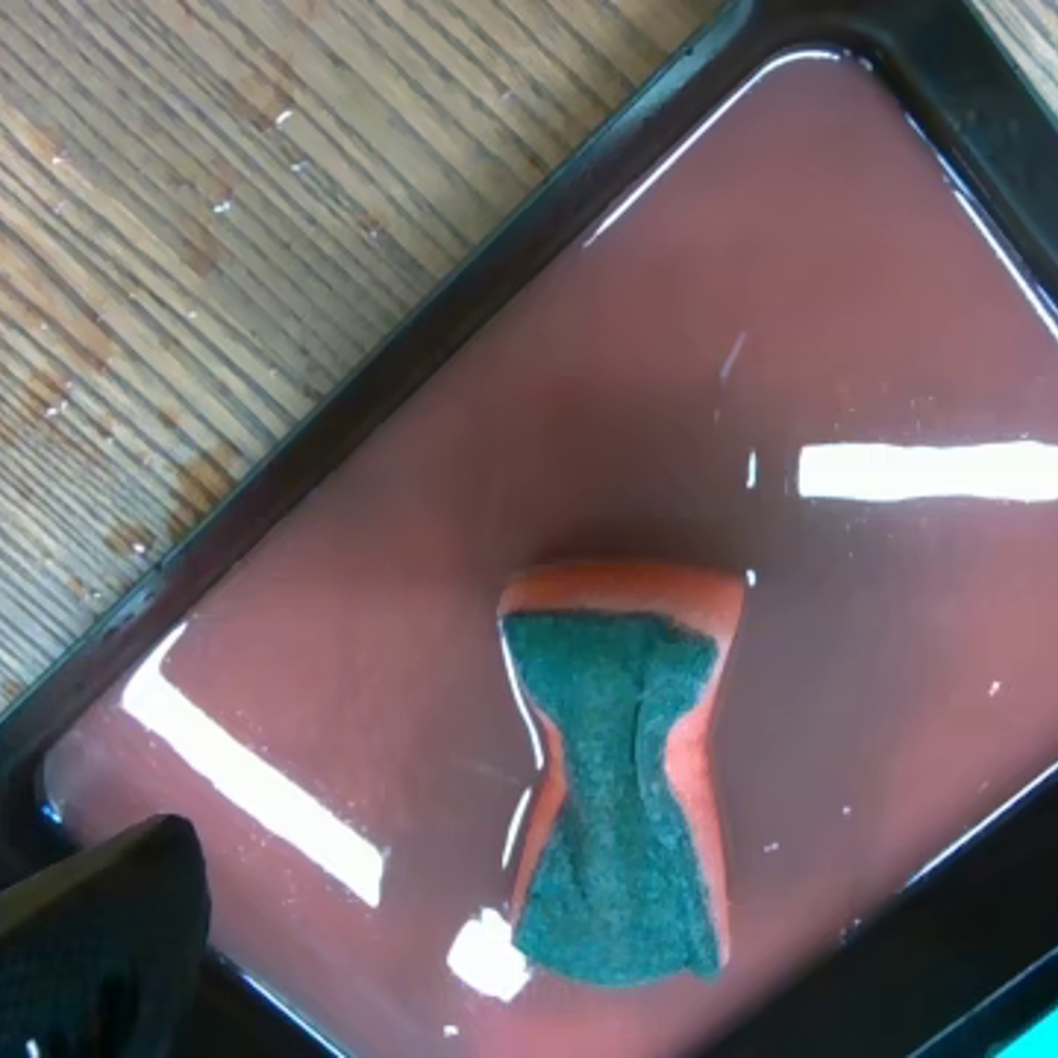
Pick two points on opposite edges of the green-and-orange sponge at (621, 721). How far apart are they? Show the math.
True size ≈ 9.7 cm
Edges: (621, 562), (621, 985)
Size in pixels = 985 − 562 = 423 px
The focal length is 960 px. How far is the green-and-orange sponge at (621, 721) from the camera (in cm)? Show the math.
Depth = focal length × true size ÷ size in pixels = 960 × 9.7 ÷ 423 = 22.0 cm
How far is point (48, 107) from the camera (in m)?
0.197
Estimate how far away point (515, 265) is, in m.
0.200
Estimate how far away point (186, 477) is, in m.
0.216
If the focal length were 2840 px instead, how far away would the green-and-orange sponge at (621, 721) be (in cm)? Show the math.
Depth = focal length × true size ÷ size in pixels = 2840 × 9.7 ÷ 423 = 65.1 cm
